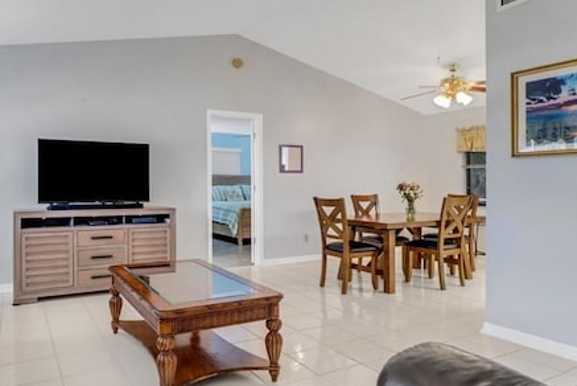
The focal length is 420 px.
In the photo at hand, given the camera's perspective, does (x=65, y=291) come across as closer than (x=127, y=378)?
No

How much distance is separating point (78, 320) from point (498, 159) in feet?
11.6

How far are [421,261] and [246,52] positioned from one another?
142 inches

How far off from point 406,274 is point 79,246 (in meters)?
3.60

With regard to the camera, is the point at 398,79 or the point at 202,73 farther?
the point at 398,79

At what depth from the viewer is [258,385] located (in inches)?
92.1

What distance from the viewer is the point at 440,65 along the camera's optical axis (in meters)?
5.92

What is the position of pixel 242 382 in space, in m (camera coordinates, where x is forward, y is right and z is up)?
(2.37, -0.27, -1.09)

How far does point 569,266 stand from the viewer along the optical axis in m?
2.95

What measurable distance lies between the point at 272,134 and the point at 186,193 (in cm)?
155

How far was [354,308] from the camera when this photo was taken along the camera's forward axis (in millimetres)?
3882

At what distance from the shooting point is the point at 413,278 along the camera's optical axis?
17.1 ft

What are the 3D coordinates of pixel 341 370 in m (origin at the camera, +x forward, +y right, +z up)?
(2.57, 0.31, -1.08)

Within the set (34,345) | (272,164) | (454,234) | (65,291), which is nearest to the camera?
(34,345)

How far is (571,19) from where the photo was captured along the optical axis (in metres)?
2.96

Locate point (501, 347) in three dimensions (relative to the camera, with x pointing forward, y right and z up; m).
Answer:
(3.10, 1.47, -1.08)

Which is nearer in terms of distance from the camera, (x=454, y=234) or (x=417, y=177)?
(x=454, y=234)

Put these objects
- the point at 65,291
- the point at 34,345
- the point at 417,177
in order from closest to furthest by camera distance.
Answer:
the point at 34,345
the point at 65,291
the point at 417,177

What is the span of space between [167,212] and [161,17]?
2008mm

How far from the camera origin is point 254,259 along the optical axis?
5950 millimetres

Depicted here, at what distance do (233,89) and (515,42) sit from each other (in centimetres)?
334

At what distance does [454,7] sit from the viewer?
454 cm

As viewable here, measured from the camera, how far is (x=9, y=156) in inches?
162
